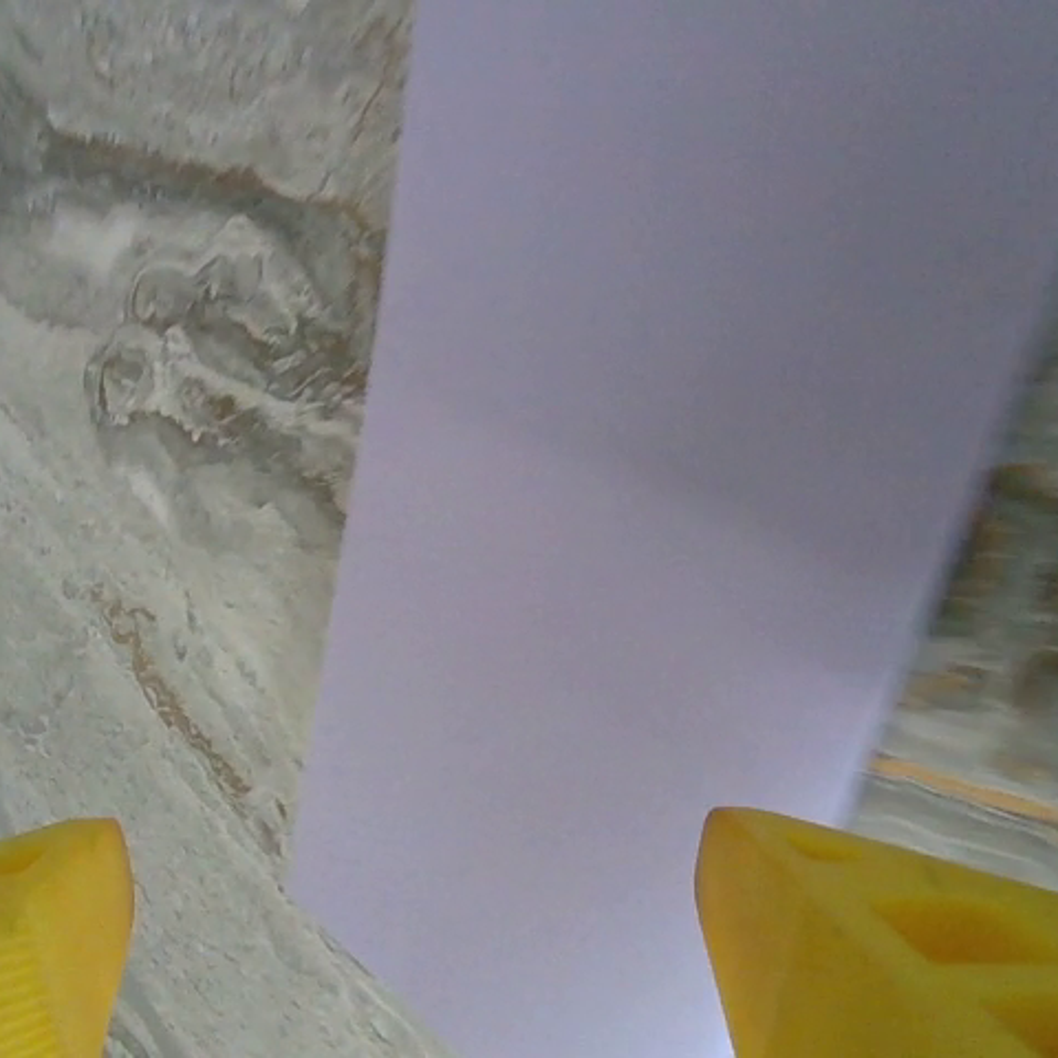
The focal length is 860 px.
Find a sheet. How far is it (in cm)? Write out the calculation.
Location: (668, 508)
Edge pixels: (358, 464), (953, 554)
Size in pixels = sqrt((953 - 358)^2 + (554 - 464)^2) = 602 px
Real size: about 10.1 cm
Distance from the camera = focal length * real size / size in pixels = 860 * 10.1 / 602 = 14.4 cm
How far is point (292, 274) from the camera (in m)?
0.174
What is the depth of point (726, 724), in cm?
13.4
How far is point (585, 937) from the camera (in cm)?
15.6
